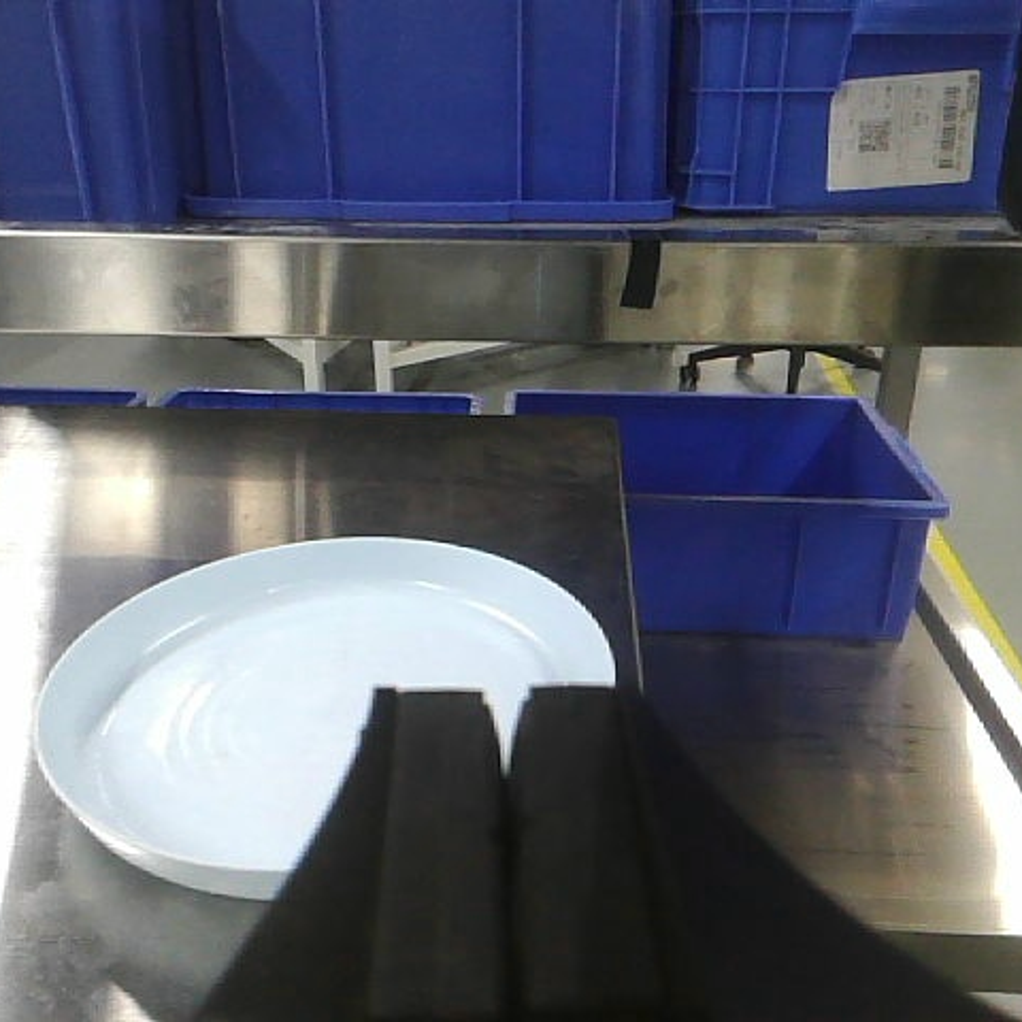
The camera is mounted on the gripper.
1. In the real world, how wide is the white label at 901,128? [cm] Leave out the unit.
10
2. Say the depth of the white label at 901,128. [cm] Leave out the unit.
73
3. How long would a straight line from the white label at 901,128 to the open blue crate at 778,512 be? [cm] Leave out the unit.
46
